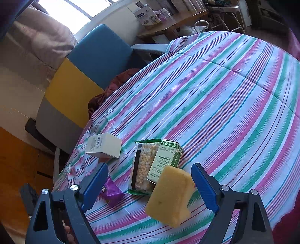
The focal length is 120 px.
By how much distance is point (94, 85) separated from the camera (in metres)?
0.728

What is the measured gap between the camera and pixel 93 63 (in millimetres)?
644

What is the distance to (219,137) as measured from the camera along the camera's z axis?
0.162 m

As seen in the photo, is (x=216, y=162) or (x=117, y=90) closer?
(x=216, y=162)

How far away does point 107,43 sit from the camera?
0.598 metres

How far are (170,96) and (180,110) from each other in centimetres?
5.2

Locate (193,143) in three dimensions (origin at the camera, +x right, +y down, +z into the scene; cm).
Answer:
(7.5, 2.0, 18.6)

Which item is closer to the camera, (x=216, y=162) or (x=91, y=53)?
(x=216, y=162)

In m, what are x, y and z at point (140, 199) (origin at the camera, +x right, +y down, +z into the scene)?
(-0.018, 0.131, 0.192)

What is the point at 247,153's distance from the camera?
123 millimetres

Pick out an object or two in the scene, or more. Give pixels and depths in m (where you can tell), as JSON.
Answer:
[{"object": "cluttered wooden desk", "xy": [168, 21]}, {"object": "white carton", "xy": [104, 145], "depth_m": 0.242}, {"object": "yellow sponge", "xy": [171, 195], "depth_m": 0.119}, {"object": "green tea box", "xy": [165, 159], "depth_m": 0.170}, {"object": "cracker packet", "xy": [143, 167], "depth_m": 0.193}, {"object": "purple wrapper", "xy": [112, 191], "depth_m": 0.210}]

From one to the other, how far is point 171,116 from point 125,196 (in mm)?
195

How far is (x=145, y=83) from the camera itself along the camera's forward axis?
34.3 centimetres

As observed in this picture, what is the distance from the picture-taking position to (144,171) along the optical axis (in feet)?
0.621

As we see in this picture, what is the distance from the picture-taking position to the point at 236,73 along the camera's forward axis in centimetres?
18.0

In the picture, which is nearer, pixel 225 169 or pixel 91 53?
pixel 225 169

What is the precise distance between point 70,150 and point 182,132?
1.136m

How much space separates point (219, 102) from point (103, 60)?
789mm
